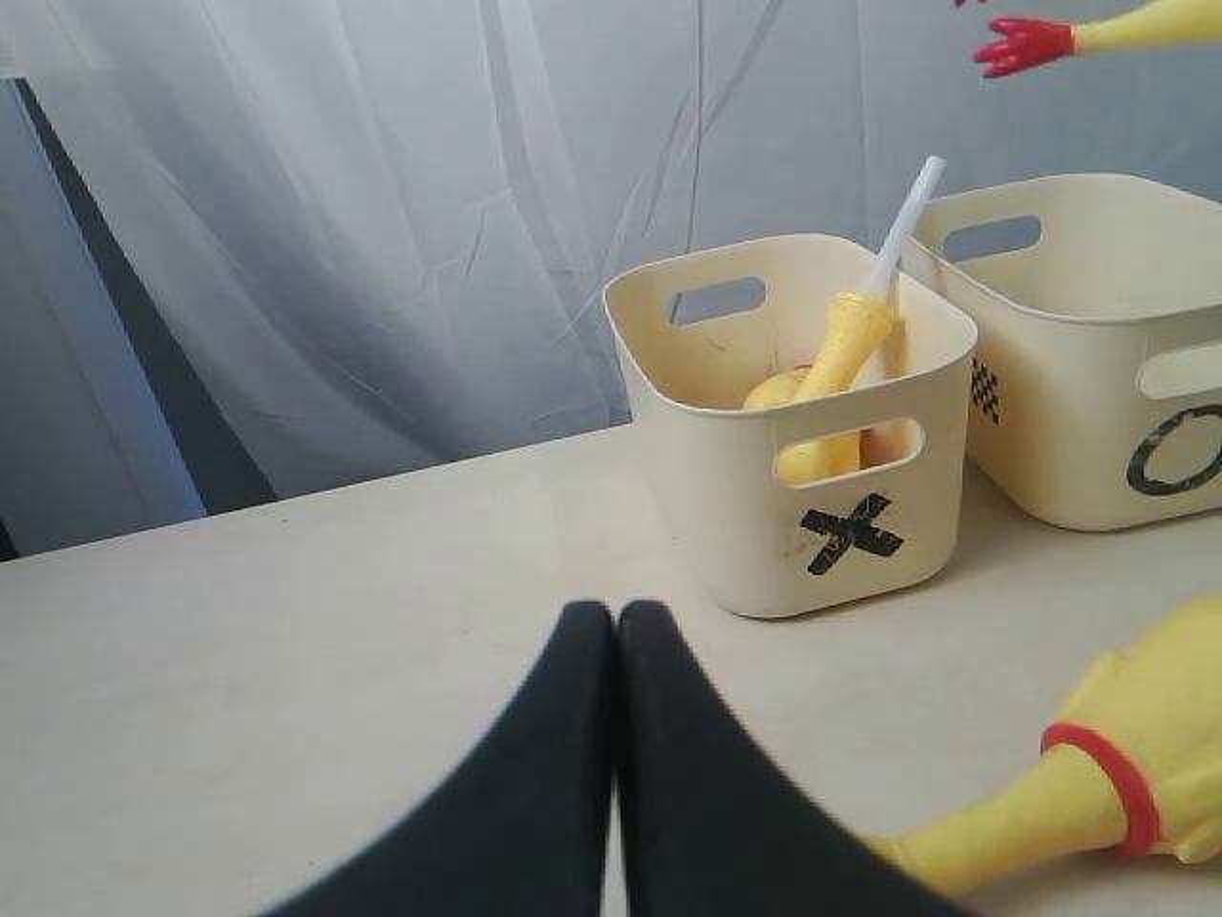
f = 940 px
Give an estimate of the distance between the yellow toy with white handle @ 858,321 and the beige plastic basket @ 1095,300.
They're about 26.9 centimeters apart.

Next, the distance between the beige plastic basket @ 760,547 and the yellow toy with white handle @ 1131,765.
It's about 19.7 centimeters.

